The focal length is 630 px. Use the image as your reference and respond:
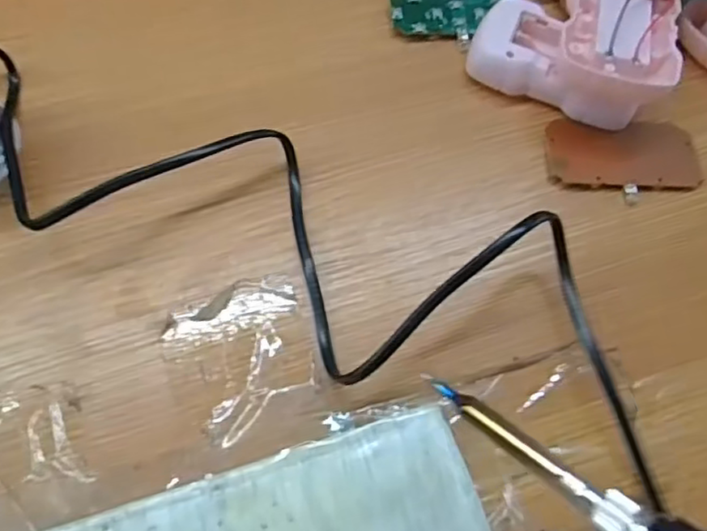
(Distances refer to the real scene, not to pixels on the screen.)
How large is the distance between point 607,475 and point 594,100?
16.6 cm

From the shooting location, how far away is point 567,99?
305mm

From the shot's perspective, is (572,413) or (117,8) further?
(117,8)

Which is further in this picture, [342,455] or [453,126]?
[453,126]

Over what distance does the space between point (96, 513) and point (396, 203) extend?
0.174 m

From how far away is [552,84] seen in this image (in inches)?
11.94

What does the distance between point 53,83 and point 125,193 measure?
0.262 feet

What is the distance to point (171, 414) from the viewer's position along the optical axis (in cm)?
25.2

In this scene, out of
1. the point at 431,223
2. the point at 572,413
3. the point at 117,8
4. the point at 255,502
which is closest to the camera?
the point at 255,502

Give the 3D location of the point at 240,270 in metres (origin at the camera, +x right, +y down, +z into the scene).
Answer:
(-0.050, 0.001, 0.277)

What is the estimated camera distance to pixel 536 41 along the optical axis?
316 millimetres

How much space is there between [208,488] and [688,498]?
18.2 cm

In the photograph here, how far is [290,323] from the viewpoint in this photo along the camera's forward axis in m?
0.269

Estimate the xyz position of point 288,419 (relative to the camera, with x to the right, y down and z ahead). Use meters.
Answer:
(-0.025, 0.060, 0.253)

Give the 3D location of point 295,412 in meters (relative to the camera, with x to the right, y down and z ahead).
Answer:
(-0.023, 0.057, 0.254)

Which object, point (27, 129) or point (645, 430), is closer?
point (645, 430)

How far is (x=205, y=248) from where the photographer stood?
11.09 inches

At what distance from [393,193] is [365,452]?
0.388ft

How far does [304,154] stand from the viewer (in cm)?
30.8

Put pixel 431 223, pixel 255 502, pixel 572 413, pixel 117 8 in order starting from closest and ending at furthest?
pixel 255 502
pixel 572 413
pixel 431 223
pixel 117 8

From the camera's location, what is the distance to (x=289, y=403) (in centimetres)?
25.6

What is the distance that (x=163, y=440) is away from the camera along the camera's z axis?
0.248m

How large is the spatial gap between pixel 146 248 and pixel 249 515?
12.0cm
